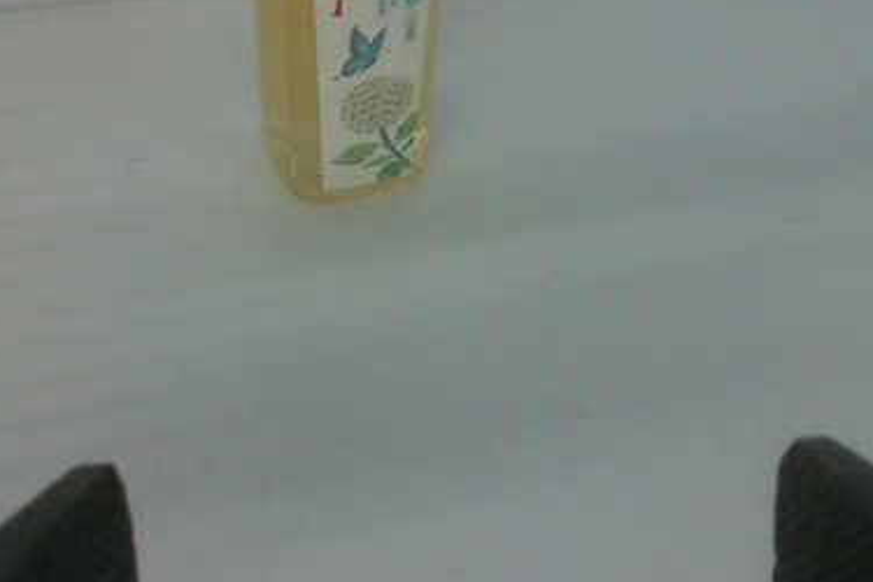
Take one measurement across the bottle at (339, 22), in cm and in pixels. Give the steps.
Real size ≈ 6.3 cm
Edge pixels: (257, 22), (436, 22)
Size in the image = 436 − 257 = 179 px
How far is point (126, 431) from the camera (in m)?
0.339
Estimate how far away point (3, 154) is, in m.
0.429
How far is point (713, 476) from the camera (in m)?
0.340
